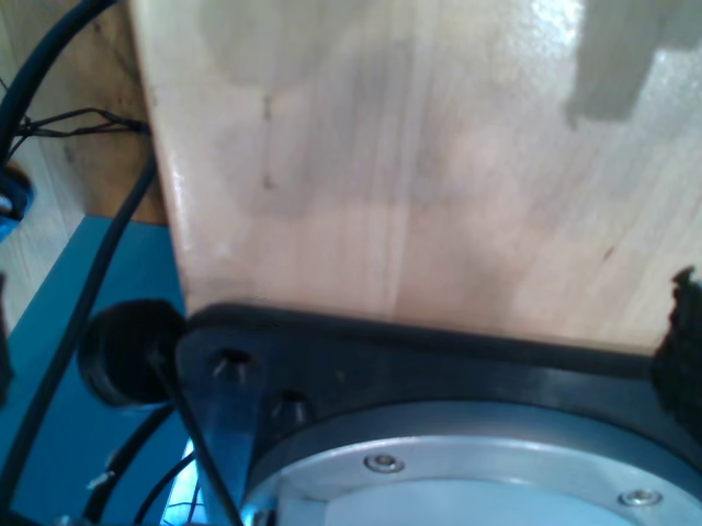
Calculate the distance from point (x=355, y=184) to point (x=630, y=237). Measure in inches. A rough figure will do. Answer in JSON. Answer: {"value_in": 2}
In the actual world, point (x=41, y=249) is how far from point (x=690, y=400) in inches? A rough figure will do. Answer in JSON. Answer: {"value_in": 58}
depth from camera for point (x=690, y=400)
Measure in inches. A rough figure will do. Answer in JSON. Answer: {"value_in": 5}
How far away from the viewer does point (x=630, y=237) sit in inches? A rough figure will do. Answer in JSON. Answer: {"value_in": 4}
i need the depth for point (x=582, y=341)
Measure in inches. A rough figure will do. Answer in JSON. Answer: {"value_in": 5}
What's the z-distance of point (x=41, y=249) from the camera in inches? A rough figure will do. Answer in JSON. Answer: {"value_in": 56}
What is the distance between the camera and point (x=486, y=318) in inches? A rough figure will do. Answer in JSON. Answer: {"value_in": 5}
